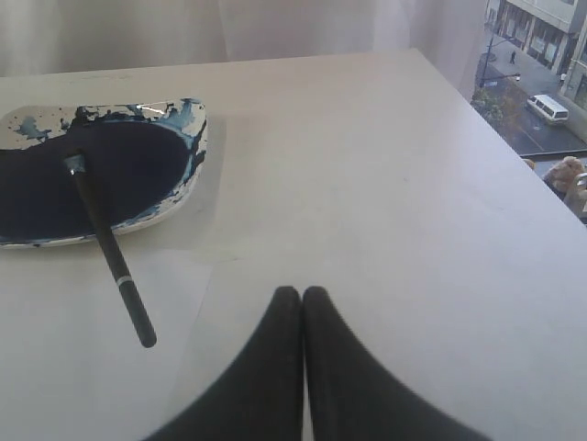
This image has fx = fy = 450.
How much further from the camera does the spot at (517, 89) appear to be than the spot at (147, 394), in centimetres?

The spot at (517, 89) is farther from the camera than the spot at (147, 394) by 197.8cm.

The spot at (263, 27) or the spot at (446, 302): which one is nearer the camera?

In this photo, of the spot at (263, 27) and the spot at (446, 302), the one closer to the camera is the spot at (446, 302).

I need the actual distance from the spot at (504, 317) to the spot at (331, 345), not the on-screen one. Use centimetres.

The actual distance between the spot at (504, 317) and the spot at (331, 345) is close to 25.6cm.

